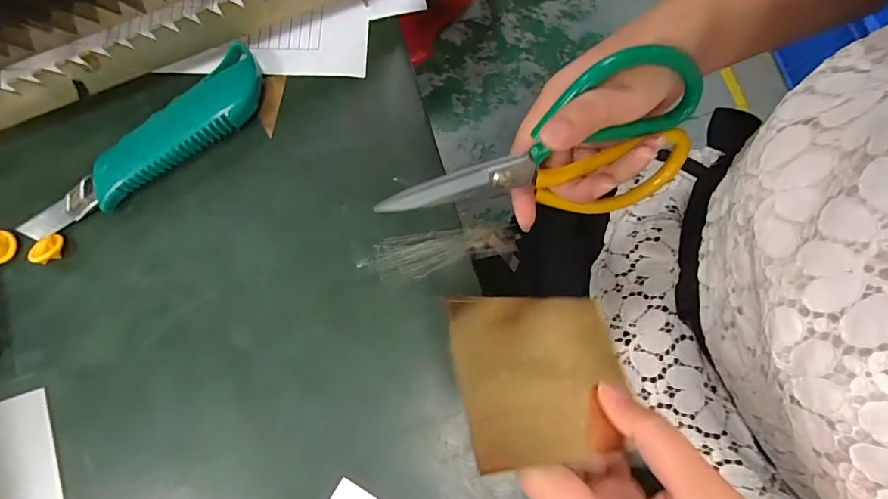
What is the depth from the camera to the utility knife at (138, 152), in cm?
28.3
